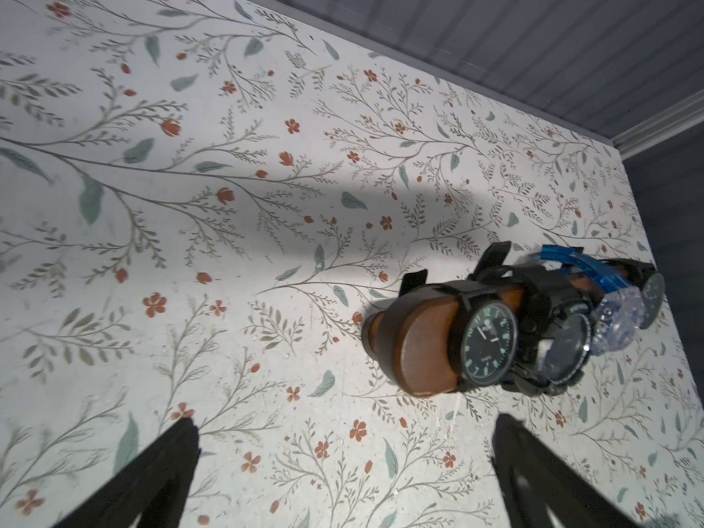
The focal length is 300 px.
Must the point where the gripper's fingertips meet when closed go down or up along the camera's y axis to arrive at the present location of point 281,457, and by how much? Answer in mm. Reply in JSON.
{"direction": "down", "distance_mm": 93}

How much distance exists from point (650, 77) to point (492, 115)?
1.031 ft

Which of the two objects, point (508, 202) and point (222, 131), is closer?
point (222, 131)

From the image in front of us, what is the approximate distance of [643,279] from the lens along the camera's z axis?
0.709 ft

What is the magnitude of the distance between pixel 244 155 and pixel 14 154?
16.3 centimetres

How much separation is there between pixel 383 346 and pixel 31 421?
226 mm

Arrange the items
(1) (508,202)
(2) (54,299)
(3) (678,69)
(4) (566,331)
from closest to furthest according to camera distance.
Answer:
(4) (566,331), (2) (54,299), (1) (508,202), (3) (678,69)

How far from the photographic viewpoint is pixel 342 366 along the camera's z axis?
27.1 centimetres

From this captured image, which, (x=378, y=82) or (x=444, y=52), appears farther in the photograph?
(x=444, y=52)

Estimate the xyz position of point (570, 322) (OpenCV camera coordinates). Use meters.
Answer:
(0.109, 0.027, 0.152)

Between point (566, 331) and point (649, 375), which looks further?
point (649, 375)

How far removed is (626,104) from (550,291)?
683 millimetres

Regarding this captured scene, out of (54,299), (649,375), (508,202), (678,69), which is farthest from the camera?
(678,69)

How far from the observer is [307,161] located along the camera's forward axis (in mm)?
311

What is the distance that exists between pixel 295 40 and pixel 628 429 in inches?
25.49

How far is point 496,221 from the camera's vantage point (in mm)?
419

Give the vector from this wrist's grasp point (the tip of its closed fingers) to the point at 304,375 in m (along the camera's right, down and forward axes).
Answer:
(-0.038, 0.040, 0.159)

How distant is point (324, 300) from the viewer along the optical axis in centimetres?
28.0

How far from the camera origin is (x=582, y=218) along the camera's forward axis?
1.696 ft

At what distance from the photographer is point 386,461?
267 millimetres

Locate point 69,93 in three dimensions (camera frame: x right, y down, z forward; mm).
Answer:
(-230, -129, 230)

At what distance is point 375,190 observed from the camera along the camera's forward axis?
0.34 m

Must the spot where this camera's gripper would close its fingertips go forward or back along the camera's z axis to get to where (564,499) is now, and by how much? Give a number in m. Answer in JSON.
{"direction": "back", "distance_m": 0.029}

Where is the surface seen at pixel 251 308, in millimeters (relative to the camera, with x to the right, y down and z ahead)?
(-86, 36, 250)

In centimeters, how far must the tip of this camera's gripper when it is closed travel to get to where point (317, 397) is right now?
17.2

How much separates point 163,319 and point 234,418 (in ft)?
0.29

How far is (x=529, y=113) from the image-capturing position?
0.53 meters
